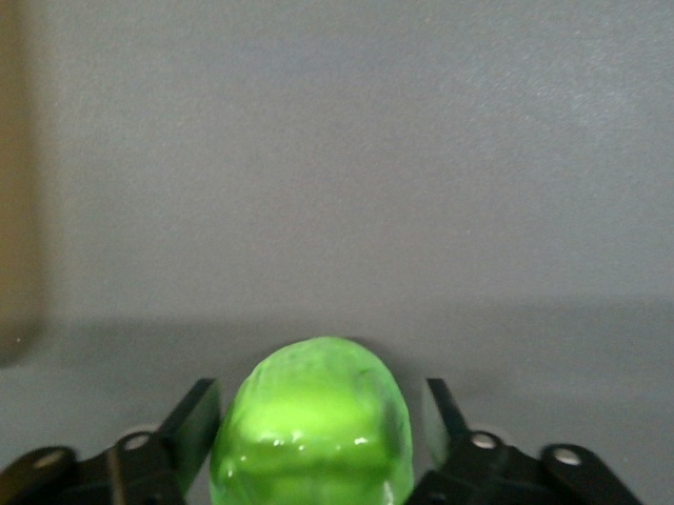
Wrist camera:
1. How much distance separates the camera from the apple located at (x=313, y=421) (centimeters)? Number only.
12.8
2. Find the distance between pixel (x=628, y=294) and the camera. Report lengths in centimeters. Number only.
17.3
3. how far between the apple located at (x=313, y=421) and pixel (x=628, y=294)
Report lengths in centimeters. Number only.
14.4
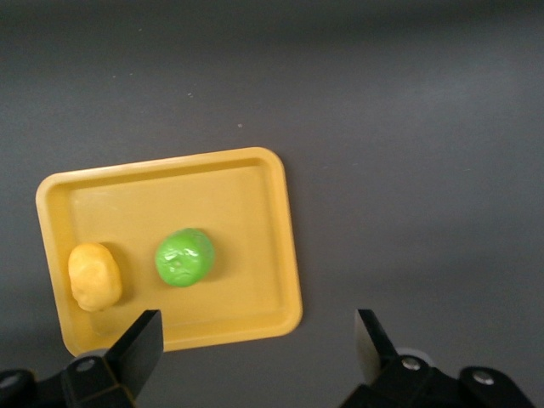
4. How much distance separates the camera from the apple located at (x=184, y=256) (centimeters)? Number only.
40.4
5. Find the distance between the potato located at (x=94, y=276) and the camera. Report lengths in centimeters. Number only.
40.7
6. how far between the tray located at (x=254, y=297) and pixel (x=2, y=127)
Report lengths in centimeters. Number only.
41.9
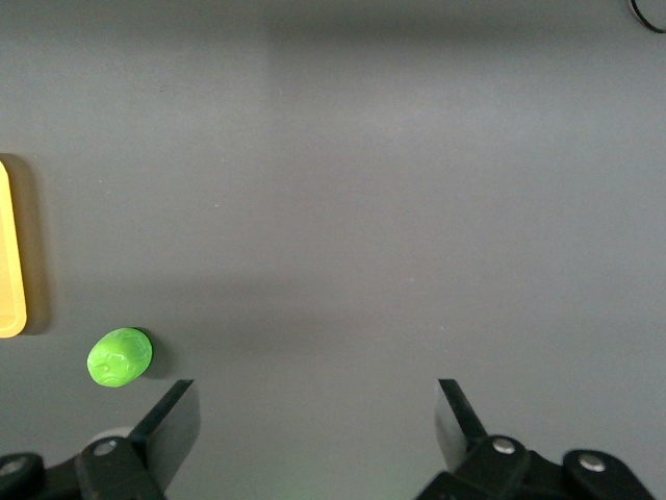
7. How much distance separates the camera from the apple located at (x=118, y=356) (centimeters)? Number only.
54.1
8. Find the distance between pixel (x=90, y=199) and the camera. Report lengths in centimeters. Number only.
55.7
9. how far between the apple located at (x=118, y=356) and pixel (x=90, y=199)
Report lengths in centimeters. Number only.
22.1
